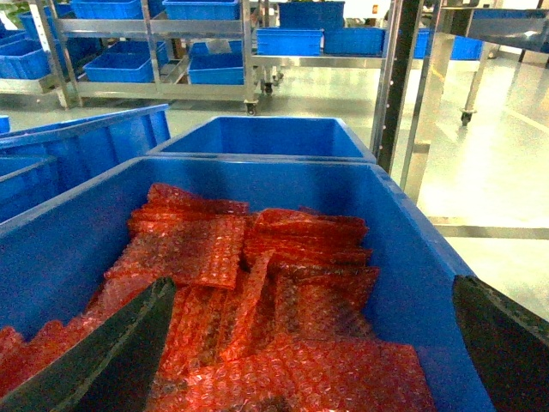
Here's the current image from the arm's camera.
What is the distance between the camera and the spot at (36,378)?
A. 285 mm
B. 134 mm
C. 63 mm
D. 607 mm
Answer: C
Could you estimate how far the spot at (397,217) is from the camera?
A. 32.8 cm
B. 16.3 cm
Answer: A
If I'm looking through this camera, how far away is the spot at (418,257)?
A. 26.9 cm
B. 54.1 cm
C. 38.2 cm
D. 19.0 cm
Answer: A
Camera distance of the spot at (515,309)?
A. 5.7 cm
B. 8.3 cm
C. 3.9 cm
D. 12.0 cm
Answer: B
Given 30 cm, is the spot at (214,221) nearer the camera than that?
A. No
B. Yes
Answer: A
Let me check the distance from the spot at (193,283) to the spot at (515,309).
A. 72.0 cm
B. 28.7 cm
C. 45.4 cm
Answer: B
